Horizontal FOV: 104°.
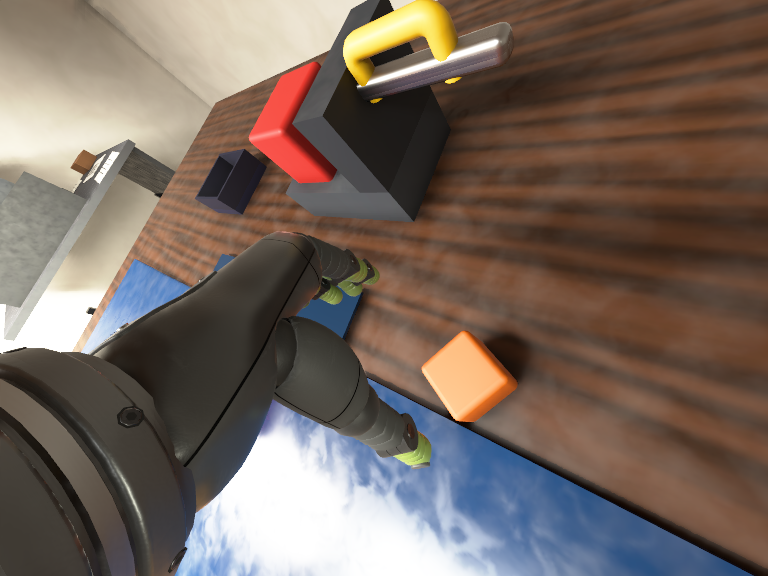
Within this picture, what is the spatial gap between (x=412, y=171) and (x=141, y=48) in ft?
16.432

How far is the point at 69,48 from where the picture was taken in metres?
3.124

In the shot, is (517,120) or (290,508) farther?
(517,120)

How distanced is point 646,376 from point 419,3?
1.096ft

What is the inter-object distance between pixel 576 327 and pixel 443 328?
129 millimetres

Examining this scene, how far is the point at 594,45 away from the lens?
1.235 ft

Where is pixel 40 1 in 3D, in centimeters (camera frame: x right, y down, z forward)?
(-333.6, -278.2, 293.2)

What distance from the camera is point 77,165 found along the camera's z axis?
9.895 feet

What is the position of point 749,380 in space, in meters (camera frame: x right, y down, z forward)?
(0.253, 0.064, 0.209)

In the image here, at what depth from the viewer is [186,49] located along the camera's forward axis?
325.8cm

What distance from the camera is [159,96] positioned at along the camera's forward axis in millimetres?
3739

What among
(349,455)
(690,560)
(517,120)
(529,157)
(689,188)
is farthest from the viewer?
(517,120)

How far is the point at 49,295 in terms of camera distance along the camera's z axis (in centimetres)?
334.6

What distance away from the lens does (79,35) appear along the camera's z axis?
3159mm

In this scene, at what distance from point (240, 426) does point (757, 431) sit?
12.39 inches

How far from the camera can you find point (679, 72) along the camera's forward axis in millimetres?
310

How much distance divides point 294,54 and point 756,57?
3.356m

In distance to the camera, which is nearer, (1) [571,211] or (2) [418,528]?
(2) [418,528]

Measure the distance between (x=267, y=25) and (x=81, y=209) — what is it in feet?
6.976

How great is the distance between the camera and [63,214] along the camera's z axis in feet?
7.370

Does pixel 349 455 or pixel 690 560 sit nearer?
pixel 690 560

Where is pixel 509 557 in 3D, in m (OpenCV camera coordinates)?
(0.098, 0.211, 0.236)

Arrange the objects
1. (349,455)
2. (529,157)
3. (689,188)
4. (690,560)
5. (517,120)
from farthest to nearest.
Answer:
(517,120) > (529,157) > (349,455) > (689,188) > (690,560)
